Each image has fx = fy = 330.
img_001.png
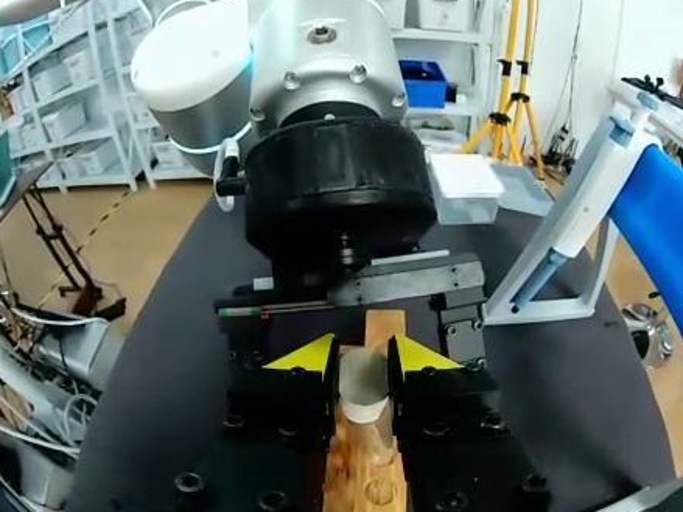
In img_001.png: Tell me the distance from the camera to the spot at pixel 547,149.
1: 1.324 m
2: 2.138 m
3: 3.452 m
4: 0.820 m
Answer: 2: 2.138 m
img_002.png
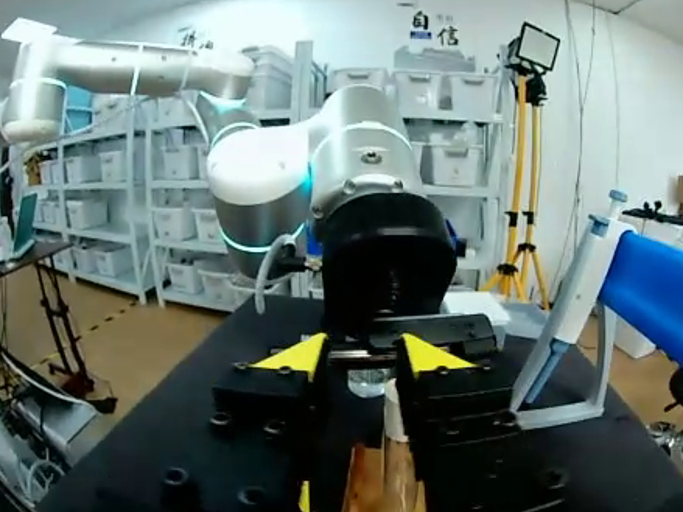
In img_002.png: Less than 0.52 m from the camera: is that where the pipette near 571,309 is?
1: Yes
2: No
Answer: 1: Yes
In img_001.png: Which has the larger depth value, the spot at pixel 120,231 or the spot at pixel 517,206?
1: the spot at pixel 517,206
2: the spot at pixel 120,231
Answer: 2: the spot at pixel 120,231
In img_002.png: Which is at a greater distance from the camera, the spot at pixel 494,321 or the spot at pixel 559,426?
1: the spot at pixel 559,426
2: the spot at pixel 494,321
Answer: 2: the spot at pixel 494,321
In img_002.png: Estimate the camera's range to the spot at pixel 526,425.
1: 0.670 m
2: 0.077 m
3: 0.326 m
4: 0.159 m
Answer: 3: 0.326 m
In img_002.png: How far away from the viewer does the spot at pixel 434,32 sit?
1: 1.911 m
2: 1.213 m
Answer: 1: 1.911 m
